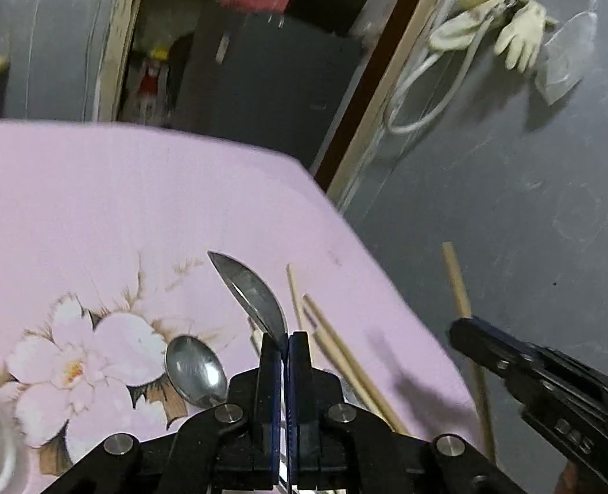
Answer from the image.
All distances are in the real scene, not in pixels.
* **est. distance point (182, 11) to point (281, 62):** 947 millimetres.
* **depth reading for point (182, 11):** 1482 millimetres.
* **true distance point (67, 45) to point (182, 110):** 935 millimetres.
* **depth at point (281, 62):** 1057 millimetres.
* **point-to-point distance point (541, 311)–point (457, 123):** 526 millimetres.
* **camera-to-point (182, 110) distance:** 1396 millimetres.
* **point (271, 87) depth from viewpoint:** 1109 millimetres.
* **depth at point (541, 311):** 650 millimetres.
